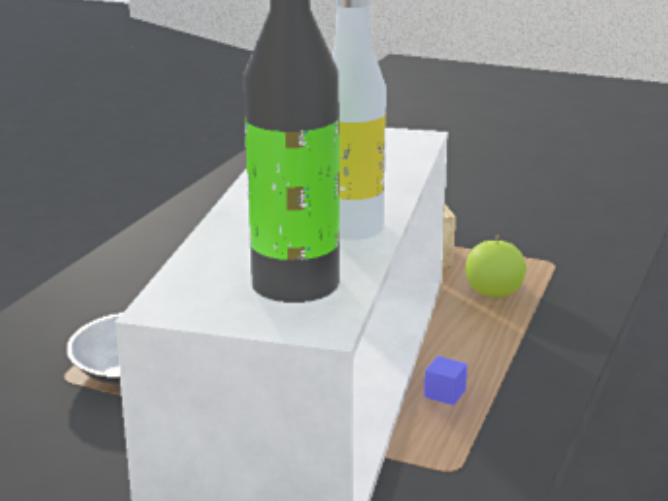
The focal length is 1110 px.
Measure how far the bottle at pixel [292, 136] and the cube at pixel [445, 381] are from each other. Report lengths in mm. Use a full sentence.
The distance of the bottle at pixel [292, 136] from the cube at pixel [445, 381] is about 389 mm.
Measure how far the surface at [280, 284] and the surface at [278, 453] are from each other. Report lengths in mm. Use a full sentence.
The distance of the surface at [280, 284] from the surface at [278, 453] is about 137 mm.
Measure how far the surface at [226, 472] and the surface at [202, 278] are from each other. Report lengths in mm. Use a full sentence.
The distance of the surface at [226, 472] from the surface at [202, 278] is about 166 mm.
